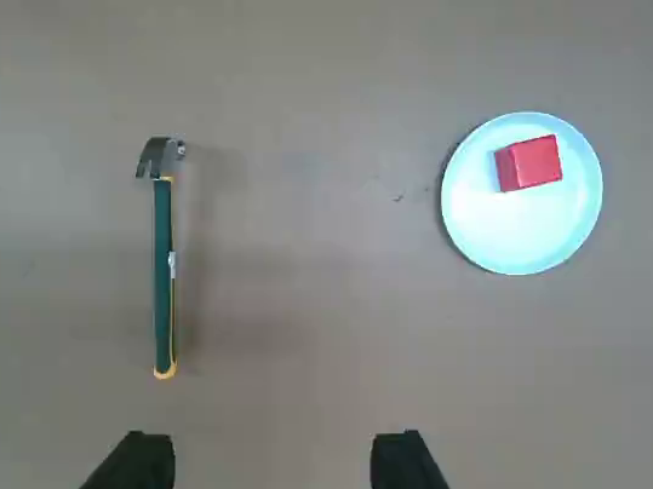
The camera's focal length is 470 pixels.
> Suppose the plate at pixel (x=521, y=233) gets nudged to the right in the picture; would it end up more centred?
No.
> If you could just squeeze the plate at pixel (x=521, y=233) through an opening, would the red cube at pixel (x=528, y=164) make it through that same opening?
Yes.
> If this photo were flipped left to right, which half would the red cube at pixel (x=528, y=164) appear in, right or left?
Left.
